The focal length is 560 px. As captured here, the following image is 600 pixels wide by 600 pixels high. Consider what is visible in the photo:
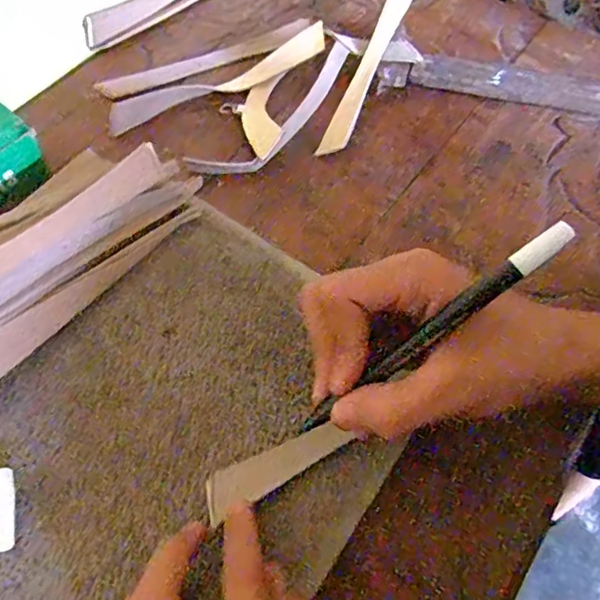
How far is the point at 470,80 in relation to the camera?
456 mm

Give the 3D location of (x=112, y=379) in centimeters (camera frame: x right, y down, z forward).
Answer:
(-10.4, 4.4, 30.6)

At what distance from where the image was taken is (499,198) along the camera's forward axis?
0.413 meters

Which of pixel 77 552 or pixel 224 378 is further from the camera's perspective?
pixel 224 378

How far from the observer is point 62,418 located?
0.958ft

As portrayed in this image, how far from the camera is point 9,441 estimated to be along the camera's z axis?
11.16 inches

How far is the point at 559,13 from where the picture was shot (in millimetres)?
545

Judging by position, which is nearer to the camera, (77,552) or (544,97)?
(77,552)

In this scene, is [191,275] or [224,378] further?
[191,275]

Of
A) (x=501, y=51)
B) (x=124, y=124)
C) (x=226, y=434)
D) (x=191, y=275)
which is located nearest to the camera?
(x=226, y=434)

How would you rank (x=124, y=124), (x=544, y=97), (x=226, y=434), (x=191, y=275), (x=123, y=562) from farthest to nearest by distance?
(x=544, y=97), (x=124, y=124), (x=191, y=275), (x=226, y=434), (x=123, y=562)

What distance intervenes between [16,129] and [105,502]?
238 mm

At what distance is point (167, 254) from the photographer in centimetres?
35.0

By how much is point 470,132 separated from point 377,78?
0.085 m

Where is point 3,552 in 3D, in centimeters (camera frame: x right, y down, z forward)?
(-14.0, 11.9, 25.8)

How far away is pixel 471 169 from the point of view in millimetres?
421

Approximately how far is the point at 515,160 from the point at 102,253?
0.307 m

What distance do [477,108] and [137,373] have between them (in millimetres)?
338

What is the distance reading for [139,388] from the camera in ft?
1.003

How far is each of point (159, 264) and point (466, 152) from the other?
0.808 feet

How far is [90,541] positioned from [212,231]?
0.626 feet

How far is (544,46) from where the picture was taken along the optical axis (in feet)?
1.668

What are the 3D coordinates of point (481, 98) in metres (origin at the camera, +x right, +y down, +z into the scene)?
(0.146, -0.162, 0.458)
